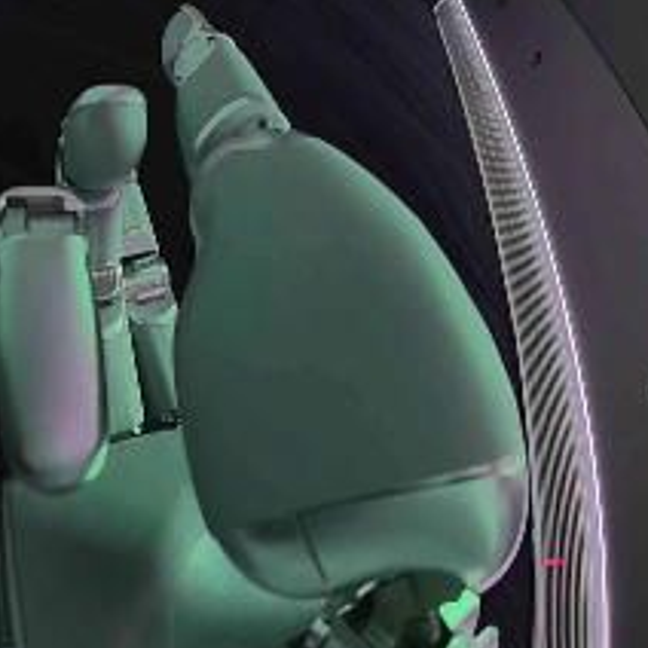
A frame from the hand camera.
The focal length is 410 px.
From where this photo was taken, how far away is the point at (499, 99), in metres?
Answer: Roughly 2.004 metres
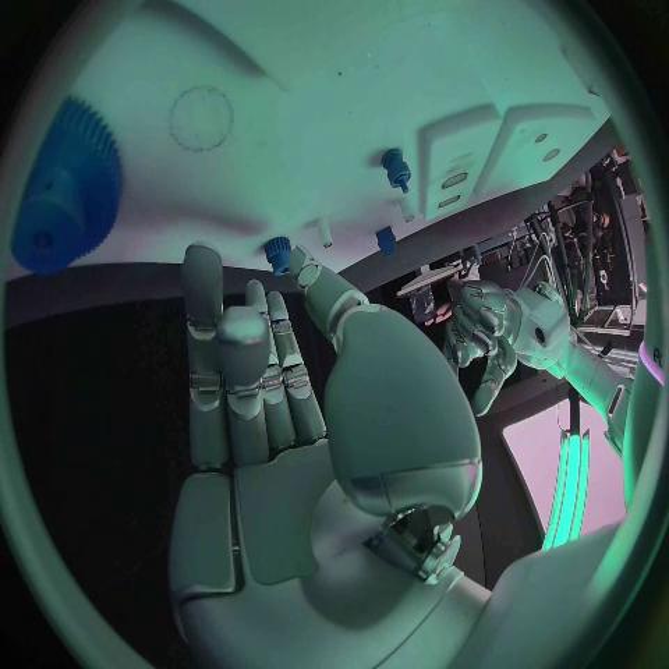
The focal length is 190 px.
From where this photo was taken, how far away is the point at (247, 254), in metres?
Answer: Roughly 0.140 metres
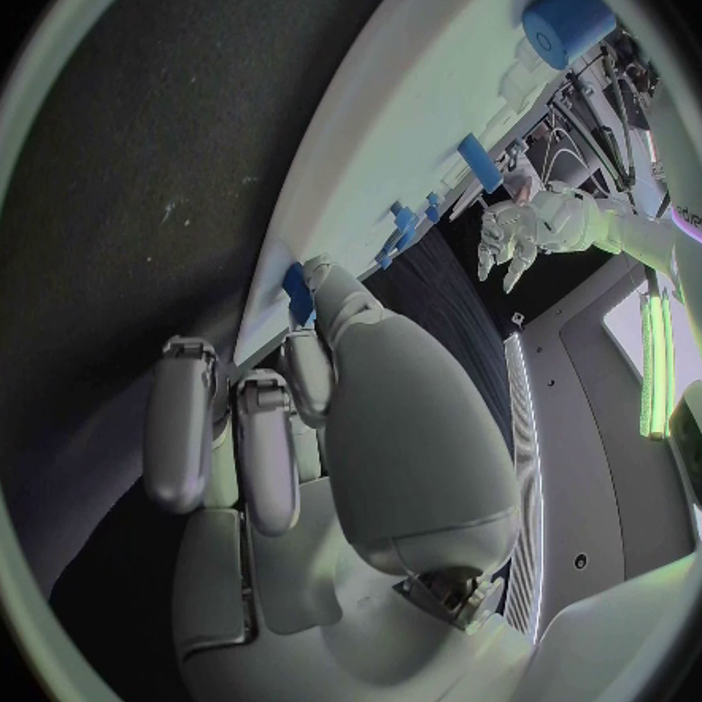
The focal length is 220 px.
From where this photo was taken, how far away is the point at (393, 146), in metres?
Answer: Roughly 0.066 metres
